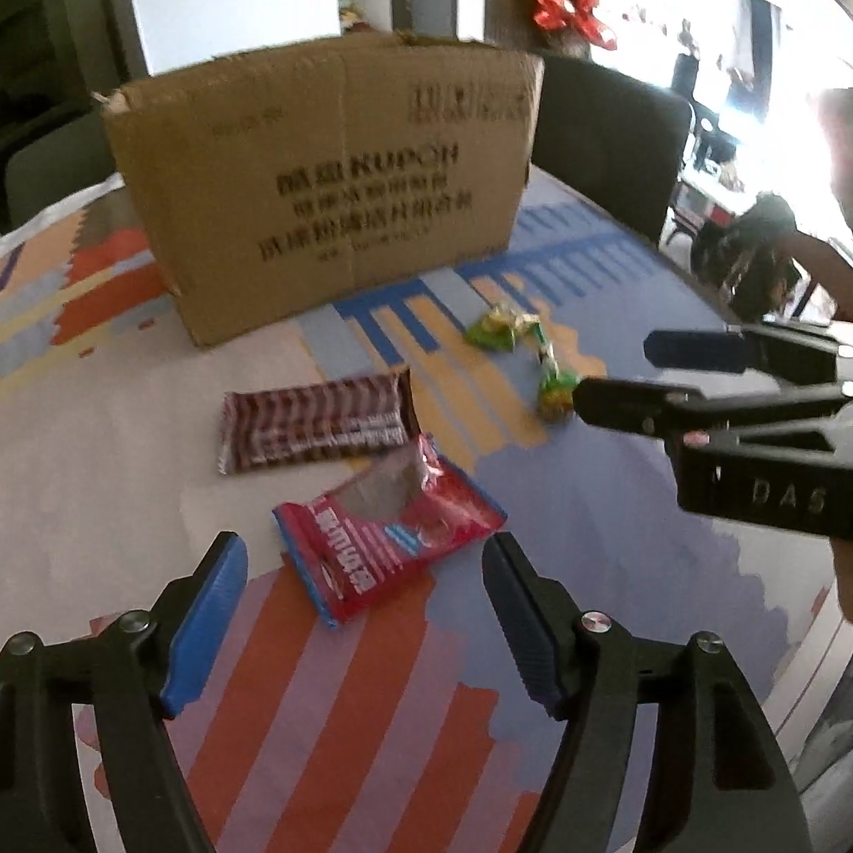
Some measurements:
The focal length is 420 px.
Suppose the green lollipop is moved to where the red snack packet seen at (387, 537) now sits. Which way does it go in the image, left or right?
left
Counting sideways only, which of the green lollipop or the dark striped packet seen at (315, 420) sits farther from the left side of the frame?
the green lollipop
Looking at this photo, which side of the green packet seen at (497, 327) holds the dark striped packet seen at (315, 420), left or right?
left
